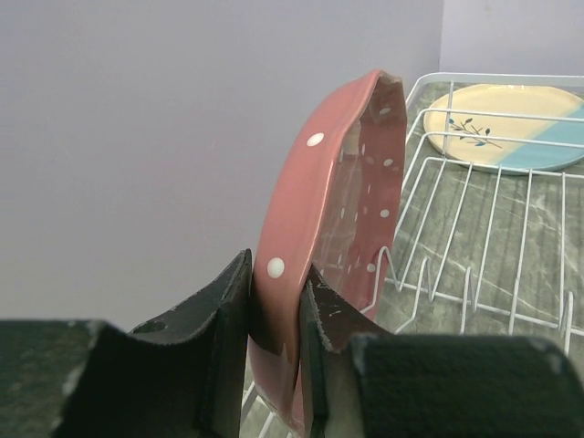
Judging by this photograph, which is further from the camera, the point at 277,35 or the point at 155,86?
the point at 277,35

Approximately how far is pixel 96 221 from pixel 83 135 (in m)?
0.05

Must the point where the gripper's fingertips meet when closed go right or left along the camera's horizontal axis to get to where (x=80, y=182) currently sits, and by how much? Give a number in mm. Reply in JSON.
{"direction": "left", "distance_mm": 101}

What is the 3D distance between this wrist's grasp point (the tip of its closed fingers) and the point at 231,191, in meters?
0.14

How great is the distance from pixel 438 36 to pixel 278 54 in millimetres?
421

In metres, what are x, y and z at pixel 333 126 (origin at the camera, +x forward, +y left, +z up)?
(0.136, -0.016, 0.036)

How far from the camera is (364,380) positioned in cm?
3.1

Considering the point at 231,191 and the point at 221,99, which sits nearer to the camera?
the point at 221,99

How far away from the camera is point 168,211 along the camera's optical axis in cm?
23.1

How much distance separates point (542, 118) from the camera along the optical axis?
35.3 cm

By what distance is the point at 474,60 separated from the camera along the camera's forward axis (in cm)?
57.9

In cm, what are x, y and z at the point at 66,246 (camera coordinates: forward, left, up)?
(18.3, 11.6, -1.3)

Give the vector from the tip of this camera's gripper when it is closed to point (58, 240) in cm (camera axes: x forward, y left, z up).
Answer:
(2.9, 11.1, 0.8)

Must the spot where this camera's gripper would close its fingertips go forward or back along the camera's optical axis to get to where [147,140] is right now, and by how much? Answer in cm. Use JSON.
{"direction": "forward", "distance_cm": 5.5}

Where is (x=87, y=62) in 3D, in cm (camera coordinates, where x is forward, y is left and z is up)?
(16.7, 9.6, 7.5)

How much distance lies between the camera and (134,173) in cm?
20.4

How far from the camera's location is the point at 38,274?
0.573 ft

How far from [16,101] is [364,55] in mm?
336

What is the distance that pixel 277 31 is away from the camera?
0.27 metres

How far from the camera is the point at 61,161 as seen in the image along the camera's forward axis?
170mm

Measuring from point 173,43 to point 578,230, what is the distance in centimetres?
39.3

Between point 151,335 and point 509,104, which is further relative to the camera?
point 509,104

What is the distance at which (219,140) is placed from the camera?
9.85 inches

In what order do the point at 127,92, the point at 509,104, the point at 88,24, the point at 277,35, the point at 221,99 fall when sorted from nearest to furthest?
1. the point at 88,24
2. the point at 127,92
3. the point at 221,99
4. the point at 277,35
5. the point at 509,104

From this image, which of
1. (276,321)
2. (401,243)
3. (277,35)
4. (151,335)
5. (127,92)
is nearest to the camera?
(151,335)

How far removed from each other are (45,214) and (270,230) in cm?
12.0
